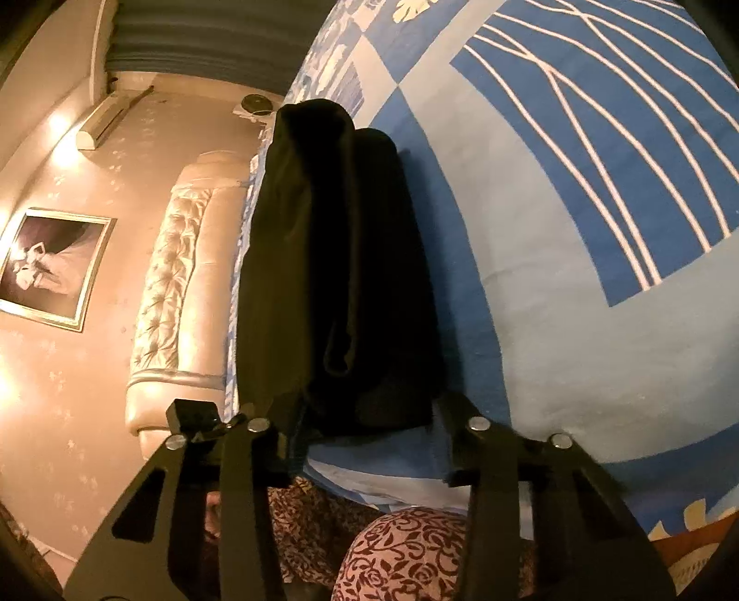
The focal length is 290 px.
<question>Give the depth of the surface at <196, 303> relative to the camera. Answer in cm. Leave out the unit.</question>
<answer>130.1</answer>
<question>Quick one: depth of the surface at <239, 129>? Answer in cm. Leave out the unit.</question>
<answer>225.7</answer>
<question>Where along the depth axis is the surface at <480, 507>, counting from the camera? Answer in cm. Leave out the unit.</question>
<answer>4.7</answer>
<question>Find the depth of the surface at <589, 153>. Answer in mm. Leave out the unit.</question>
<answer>62</answer>
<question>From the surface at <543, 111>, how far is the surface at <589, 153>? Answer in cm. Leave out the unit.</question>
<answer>2.9</answer>
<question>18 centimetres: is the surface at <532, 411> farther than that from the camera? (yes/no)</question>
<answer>no</answer>
